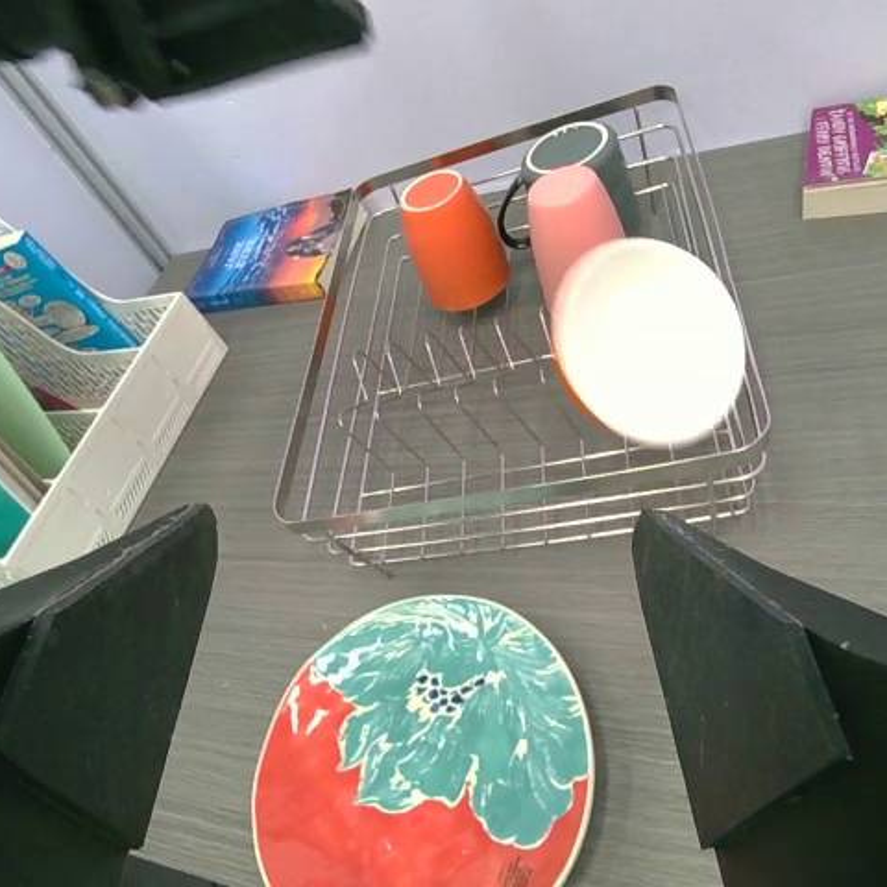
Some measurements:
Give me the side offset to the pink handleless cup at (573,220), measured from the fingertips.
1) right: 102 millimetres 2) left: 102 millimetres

1)

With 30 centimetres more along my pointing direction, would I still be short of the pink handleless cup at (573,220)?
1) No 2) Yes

2)

